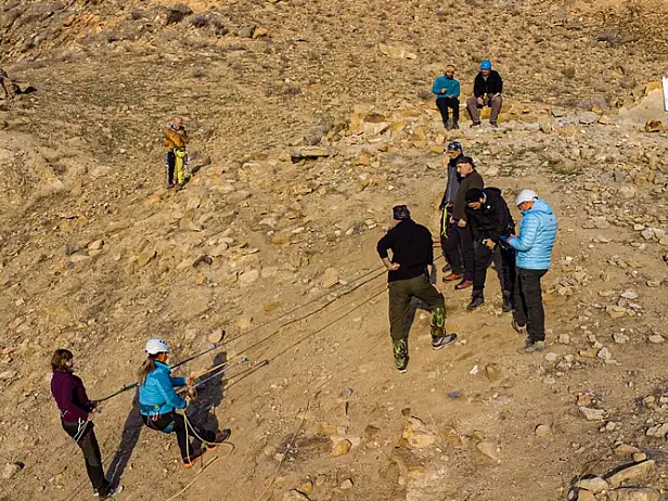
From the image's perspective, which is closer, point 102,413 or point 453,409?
point 453,409

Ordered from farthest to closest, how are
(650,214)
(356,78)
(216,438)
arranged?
(356,78) → (650,214) → (216,438)

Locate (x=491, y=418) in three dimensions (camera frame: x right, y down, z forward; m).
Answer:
(1.34, 1.42, 6.38)

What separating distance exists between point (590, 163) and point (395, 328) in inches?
250

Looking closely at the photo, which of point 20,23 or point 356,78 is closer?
point 356,78

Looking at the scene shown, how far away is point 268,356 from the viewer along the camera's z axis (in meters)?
8.41

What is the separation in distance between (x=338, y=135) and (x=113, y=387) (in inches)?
300

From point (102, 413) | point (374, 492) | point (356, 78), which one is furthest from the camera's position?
point (356, 78)

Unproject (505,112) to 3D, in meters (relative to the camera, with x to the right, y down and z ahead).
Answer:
(3.60, -2.90, 15.42)

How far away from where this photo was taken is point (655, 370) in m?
6.66

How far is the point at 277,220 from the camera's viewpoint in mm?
11737

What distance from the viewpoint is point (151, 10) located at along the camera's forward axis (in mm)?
23941

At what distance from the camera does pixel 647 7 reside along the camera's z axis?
77.4ft

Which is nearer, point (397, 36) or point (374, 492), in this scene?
point (374, 492)

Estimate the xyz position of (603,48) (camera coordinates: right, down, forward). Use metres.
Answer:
(8.09, -6.09, 22.10)

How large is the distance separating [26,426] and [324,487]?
425cm

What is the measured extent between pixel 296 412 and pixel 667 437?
10.7 ft

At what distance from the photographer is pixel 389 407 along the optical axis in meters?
6.87

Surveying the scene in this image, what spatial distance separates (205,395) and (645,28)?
66.3 ft

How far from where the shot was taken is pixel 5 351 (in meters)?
10.3

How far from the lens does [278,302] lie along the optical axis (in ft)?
31.1

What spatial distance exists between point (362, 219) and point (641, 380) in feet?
17.3

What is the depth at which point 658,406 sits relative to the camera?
6.14m
